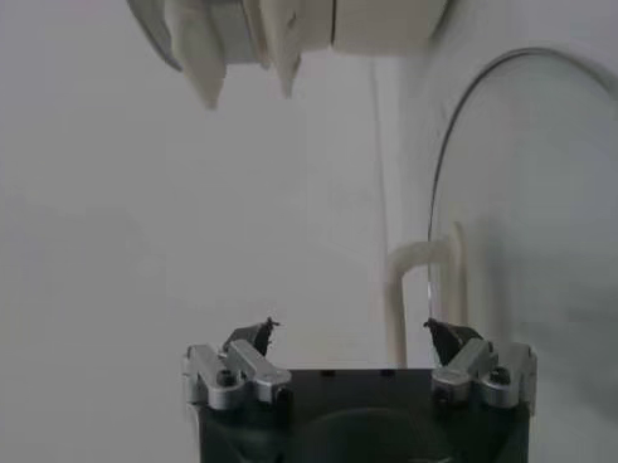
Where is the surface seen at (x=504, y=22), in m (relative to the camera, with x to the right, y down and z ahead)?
(0.120, -0.128, 0.250)

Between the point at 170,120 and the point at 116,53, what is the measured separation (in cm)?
12.9

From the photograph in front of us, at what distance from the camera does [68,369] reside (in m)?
0.562

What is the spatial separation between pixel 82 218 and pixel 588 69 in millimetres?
599

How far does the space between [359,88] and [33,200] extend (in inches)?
19.79

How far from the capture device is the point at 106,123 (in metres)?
0.611

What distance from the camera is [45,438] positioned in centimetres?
55.1

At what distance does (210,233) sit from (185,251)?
0.141 ft

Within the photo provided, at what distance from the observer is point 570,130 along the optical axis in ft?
0.621

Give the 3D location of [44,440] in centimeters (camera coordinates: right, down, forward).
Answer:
(-34.6, 27.4, 55.0)

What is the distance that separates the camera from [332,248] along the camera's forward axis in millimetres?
636

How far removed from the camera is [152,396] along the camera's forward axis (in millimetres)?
569

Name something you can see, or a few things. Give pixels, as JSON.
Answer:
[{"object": "handle", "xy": [397, 296]}]

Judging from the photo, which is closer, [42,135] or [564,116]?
[564,116]

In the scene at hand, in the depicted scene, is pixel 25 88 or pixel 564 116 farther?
pixel 25 88

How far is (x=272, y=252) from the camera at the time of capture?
623mm

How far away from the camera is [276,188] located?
0.637 metres
